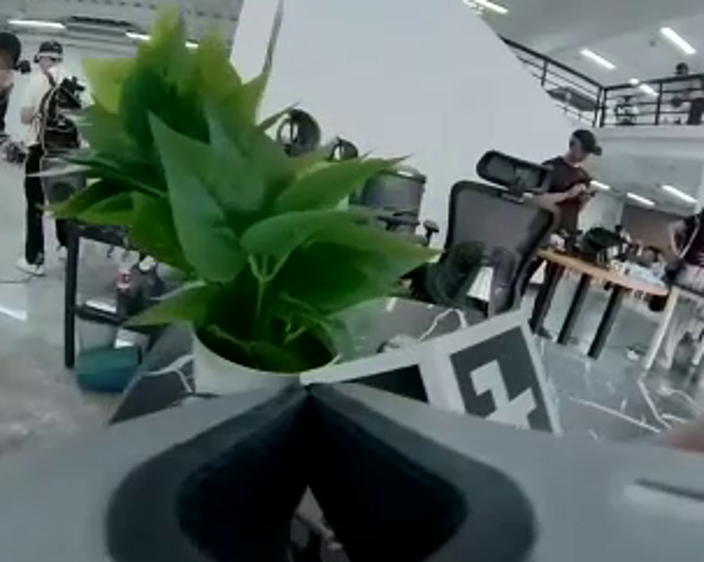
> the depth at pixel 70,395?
about 138.4 centimetres
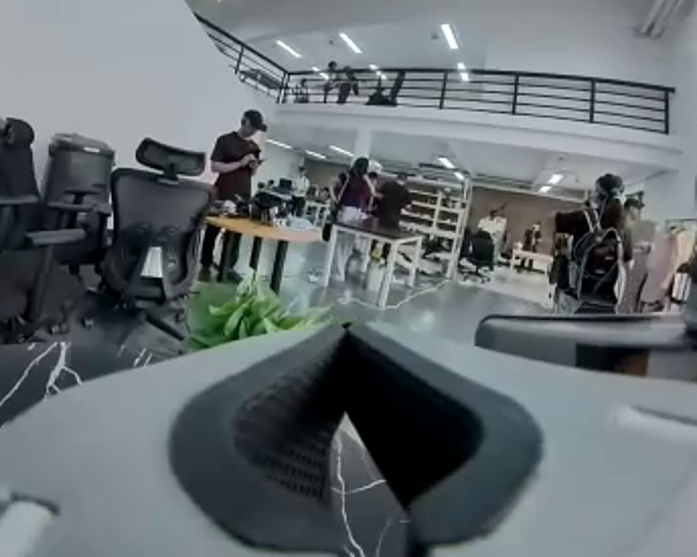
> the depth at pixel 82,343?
about 139.7 centimetres
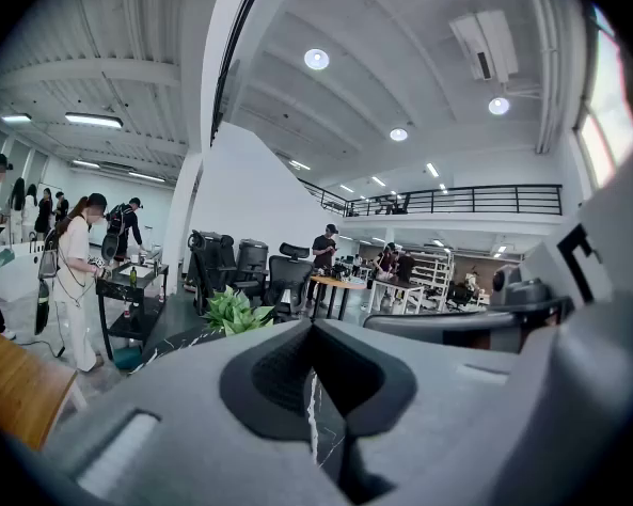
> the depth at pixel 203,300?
about 131.4 centimetres
